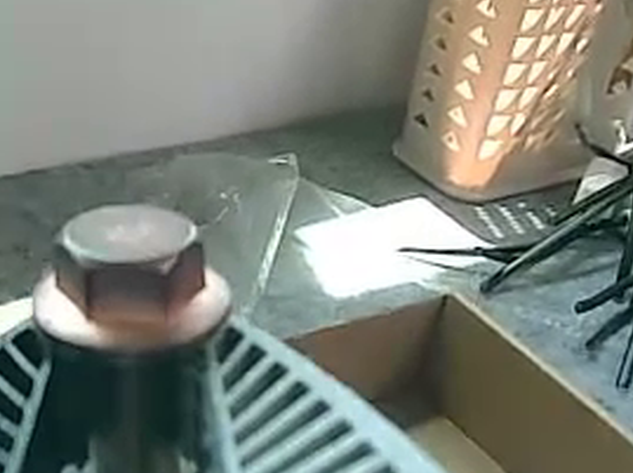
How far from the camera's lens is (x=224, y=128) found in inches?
25.42

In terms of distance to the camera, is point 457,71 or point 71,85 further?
point 457,71

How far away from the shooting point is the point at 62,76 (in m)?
0.55

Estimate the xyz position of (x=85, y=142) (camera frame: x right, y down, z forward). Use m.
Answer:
(-0.128, -0.052, 0.578)

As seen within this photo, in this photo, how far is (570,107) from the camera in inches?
25.95

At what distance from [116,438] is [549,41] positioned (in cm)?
53.0

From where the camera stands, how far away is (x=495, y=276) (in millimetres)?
564

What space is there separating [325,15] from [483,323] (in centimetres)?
28.8

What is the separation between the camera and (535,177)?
676 mm

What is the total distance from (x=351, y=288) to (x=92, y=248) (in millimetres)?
420

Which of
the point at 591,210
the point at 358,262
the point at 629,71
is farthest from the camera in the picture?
the point at 629,71

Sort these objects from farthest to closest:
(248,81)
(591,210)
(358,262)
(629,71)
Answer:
(629,71)
(248,81)
(591,210)
(358,262)

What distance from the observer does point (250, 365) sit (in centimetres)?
11.7

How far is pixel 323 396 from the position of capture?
0.11 meters

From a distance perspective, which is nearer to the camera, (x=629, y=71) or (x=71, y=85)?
(x=71, y=85)

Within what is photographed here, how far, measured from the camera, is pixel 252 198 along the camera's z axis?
52.6cm

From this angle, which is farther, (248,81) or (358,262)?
(248,81)

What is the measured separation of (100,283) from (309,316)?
15.38 inches

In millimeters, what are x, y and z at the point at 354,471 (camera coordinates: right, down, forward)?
(3, 21, 99)

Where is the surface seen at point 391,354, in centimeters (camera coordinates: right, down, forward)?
(3.0, 4.7, 44.0)

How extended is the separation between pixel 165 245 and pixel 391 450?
0.03 metres

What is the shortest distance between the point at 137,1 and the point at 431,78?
0.622 feet

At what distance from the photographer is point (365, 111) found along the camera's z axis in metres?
0.73
